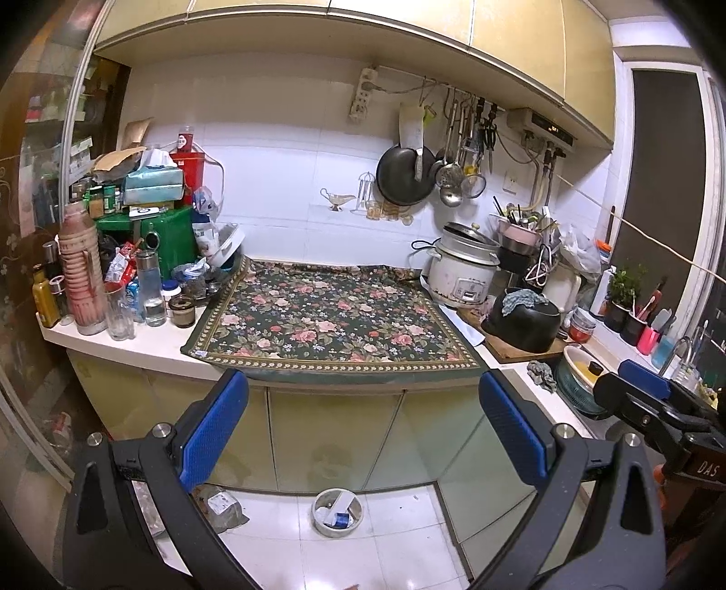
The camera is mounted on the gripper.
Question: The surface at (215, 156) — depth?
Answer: 0.81 m

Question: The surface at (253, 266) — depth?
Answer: 0.96 m

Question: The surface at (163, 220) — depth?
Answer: 0.60 m

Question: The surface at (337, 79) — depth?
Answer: 0.76 m

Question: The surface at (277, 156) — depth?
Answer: 0.87 m

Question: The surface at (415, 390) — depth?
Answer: 0.67 m

